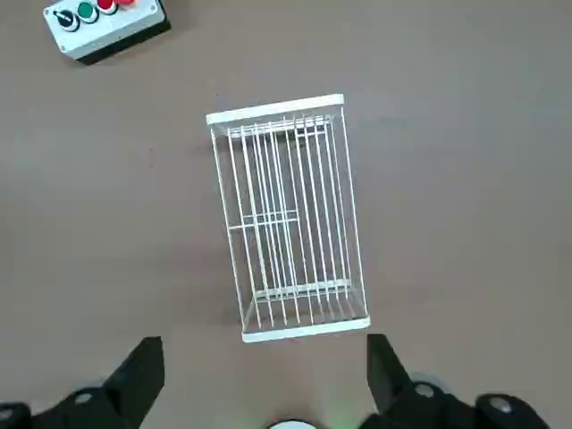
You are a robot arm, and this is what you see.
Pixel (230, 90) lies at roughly 60.7 centimeters from the camera.
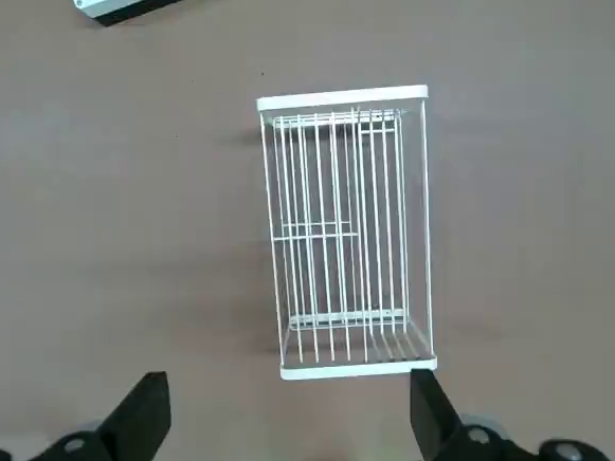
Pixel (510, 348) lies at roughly 63.2 centimeters from the camera.
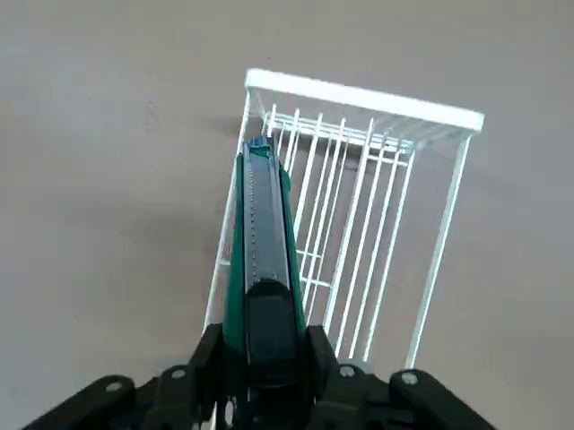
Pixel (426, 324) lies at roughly 44.2 centimeters from the camera.
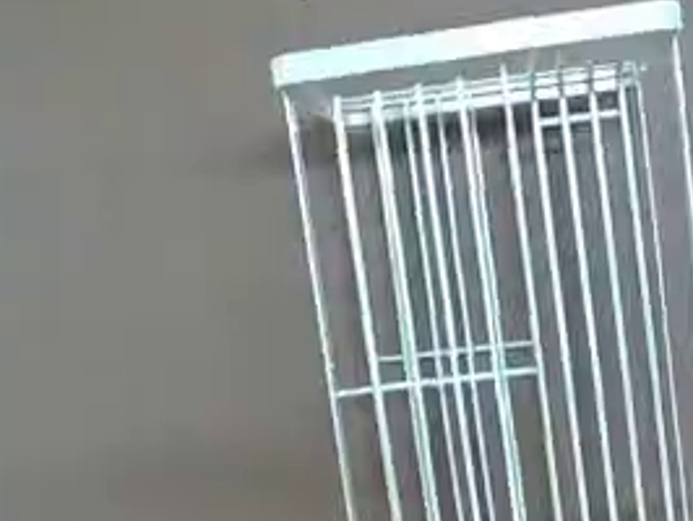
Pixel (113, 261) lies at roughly 65.1 centimeters from the camera.
